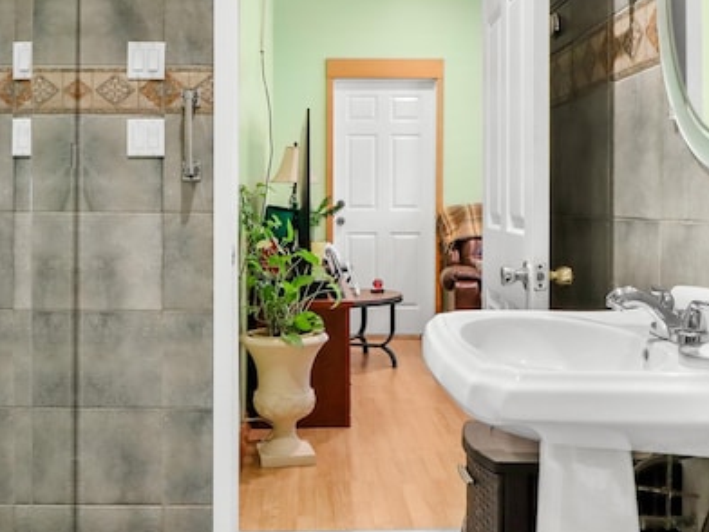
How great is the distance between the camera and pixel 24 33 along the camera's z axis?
1.97 metres

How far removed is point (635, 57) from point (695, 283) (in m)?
0.59

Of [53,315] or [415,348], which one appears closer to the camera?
[53,315]

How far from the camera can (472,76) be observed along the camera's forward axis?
250 inches

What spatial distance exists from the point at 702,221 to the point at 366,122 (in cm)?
496

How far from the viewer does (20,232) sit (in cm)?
201

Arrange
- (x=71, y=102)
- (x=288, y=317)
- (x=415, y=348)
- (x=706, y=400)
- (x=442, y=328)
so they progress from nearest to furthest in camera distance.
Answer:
(x=706, y=400) < (x=442, y=328) < (x=71, y=102) < (x=288, y=317) < (x=415, y=348)

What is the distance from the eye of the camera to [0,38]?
5.73ft

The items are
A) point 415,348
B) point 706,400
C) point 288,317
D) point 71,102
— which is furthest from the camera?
point 415,348

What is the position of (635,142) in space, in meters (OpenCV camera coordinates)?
(0.66, -0.29, 1.92)

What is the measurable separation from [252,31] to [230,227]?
203cm

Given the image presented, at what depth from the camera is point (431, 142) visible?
6.44 metres

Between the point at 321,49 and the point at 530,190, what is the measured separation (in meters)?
4.56

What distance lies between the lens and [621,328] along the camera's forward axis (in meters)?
1.60

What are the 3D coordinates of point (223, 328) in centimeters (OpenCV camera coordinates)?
(-41, 20, 252)

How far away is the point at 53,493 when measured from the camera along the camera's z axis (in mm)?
2379

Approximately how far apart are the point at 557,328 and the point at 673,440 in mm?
537

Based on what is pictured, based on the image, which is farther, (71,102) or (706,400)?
(71,102)

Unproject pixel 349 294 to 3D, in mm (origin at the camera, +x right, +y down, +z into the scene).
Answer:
(-27, 150, 4356)

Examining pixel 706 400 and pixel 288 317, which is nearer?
pixel 706 400

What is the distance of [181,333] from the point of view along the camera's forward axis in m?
2.53

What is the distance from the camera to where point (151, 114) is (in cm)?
248

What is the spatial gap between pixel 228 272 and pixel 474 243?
3.70 meters
